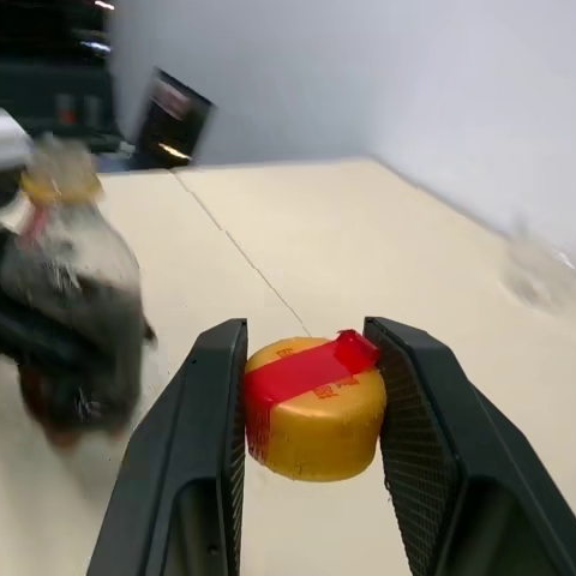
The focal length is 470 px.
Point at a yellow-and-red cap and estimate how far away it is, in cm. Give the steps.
Pixel: (315, 407)
Edge pixels: (313, 337), (317, 481)
Size in the image = √((317 - 313)² + (481 - 337)²) = 144 px
Physical size ≈ 2.6 cm
Distance = focal length · physical size / size in the image = 470 · 2.6 / 144 = 8.5 cm
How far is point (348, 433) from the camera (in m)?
0.08
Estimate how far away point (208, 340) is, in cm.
8.3
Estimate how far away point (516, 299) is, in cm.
51.7
